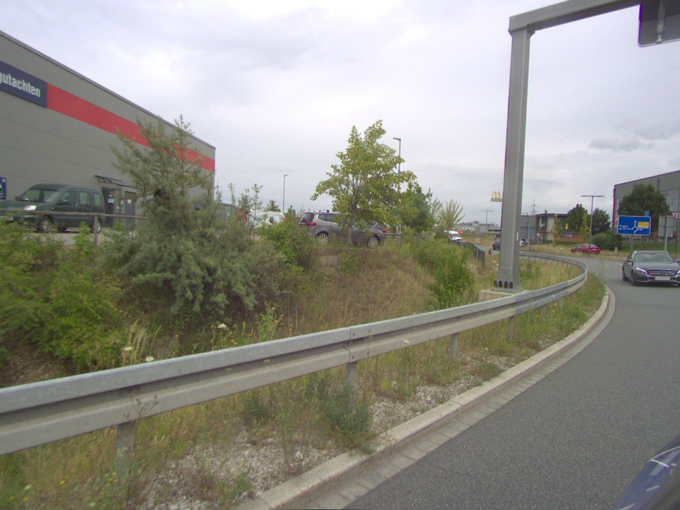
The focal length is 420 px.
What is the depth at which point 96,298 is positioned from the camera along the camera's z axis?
7.13m

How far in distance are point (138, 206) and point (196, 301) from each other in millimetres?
2170

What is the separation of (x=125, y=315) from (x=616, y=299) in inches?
521

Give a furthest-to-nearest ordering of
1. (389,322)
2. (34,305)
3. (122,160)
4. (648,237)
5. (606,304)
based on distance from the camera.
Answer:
(648,237)
(389,322)
(606,304)
(122,160)
(34,305)

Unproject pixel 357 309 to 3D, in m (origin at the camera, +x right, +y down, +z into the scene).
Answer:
(0.54, 1.62, 13.12)

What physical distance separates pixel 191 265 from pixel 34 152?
558 inches

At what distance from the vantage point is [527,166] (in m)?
11.6

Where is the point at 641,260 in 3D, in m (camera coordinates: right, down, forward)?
(12.94, 0.23, 18.61)

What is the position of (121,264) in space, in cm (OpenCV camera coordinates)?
(-427, 19, 808)

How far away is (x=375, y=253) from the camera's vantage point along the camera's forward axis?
54.5 ft

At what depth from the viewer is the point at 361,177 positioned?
567 inches

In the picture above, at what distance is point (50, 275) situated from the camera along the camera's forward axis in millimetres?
7146

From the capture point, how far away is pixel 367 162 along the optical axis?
46.0ft

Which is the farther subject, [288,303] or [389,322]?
[389,322]

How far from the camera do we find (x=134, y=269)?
850cm

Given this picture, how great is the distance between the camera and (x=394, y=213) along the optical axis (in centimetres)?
1395

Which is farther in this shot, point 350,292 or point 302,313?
point 350,292

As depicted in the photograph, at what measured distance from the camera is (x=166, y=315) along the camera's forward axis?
8361 millimetres

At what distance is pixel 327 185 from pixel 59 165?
12424 mm

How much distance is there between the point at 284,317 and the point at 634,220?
197ft

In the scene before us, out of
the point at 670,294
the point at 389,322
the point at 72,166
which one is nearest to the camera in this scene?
the point at 389,322

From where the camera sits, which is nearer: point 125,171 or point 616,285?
point 125,171

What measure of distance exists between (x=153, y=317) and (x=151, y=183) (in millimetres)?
2535
